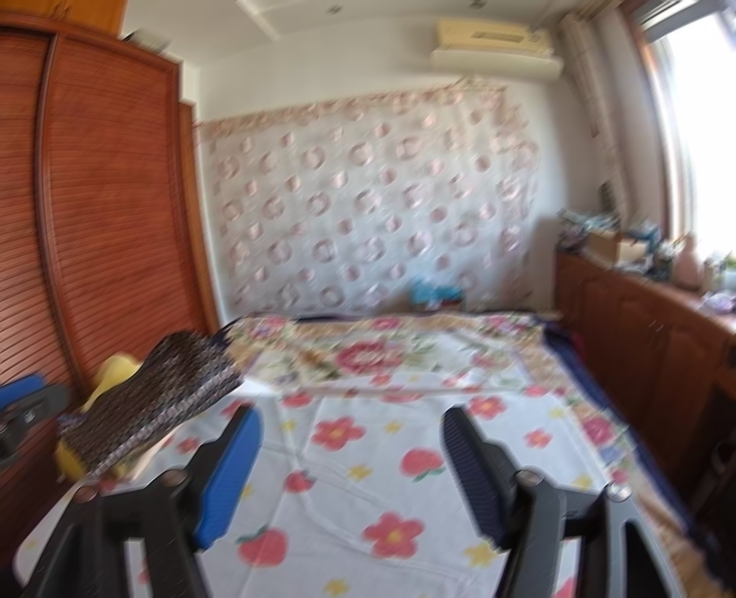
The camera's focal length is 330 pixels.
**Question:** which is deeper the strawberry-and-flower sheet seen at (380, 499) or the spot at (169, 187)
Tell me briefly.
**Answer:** Farther: the spot at (169, 187)

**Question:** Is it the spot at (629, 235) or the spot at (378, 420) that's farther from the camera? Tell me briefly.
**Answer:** The spot at (629, 235), I'd say.

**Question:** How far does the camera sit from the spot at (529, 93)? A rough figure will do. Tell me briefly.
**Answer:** Depth: 184cm.

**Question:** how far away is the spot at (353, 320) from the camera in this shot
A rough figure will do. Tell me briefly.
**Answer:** 166cm from the camera.

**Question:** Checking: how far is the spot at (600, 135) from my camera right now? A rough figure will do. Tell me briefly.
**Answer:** It's roughly 163cm from the lens.

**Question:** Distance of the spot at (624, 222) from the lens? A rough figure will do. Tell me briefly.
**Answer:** Close to 161cm.

